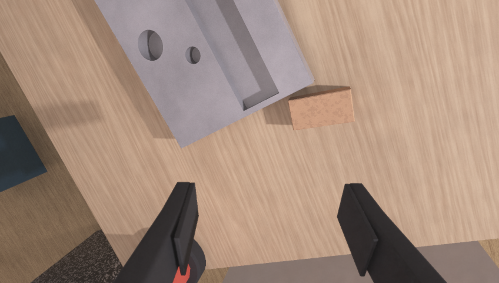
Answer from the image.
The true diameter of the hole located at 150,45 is 1.1 inches.
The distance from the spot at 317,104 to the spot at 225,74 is 3.5 inches.
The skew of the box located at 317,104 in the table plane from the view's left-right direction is 14°.
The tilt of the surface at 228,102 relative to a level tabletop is 0°.
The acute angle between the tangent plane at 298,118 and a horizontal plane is 0°.
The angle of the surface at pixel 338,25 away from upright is 90°.
